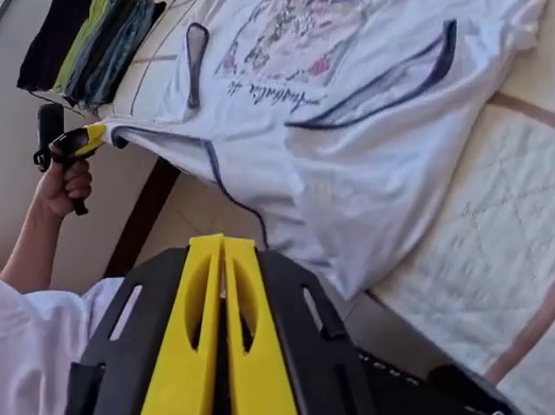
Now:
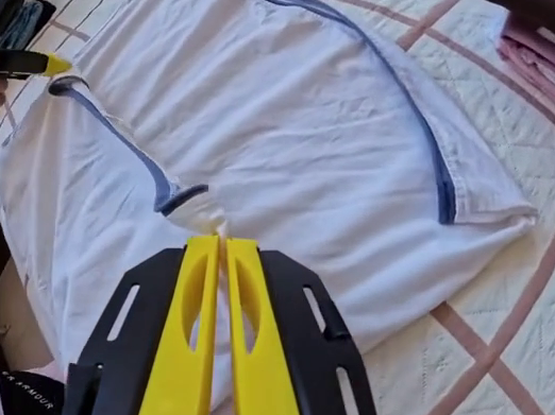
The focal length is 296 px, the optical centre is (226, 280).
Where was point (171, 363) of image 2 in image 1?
moved
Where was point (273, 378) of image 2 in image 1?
moved
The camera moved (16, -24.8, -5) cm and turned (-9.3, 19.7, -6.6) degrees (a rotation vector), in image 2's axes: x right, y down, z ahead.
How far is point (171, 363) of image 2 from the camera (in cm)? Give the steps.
Match in image 1: it moved, so can't triangulate
Depth ≈ 7.4 cm
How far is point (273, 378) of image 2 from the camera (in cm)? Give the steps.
Match in image 1: it moved, so can't triangulate
Depth ≈ 7.1 cm
